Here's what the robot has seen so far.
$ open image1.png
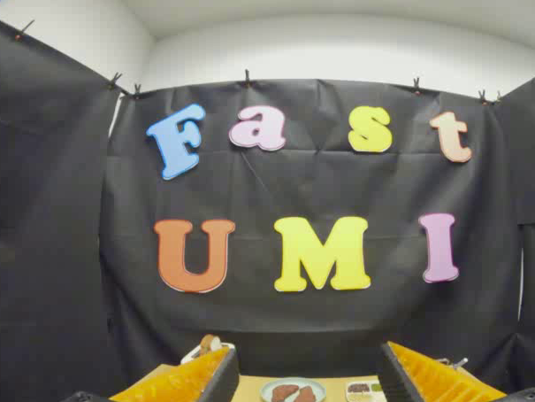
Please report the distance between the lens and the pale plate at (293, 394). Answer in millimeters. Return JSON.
{"result_mm": 624}
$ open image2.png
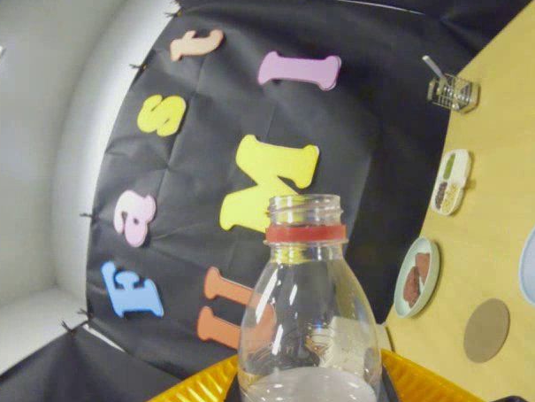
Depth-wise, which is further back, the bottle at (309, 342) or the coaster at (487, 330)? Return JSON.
{"result": "coaster"}
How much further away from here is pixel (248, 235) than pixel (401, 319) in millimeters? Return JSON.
{"result_mm": 377}
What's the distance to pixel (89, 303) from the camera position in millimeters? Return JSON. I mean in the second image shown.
{"result_mm": 1214}
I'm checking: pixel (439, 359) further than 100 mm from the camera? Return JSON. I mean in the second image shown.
{"result": true}
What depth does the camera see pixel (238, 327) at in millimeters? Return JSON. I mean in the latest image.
{"result_mm": 912}
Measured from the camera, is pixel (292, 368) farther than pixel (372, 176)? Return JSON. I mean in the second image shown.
{"result": false}
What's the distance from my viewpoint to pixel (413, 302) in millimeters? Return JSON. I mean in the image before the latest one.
{"result_mm": 894}
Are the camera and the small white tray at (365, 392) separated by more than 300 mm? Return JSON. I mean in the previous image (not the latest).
{"result": true}
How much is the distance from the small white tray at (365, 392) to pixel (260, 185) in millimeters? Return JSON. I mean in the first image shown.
{"result_mm": 885}
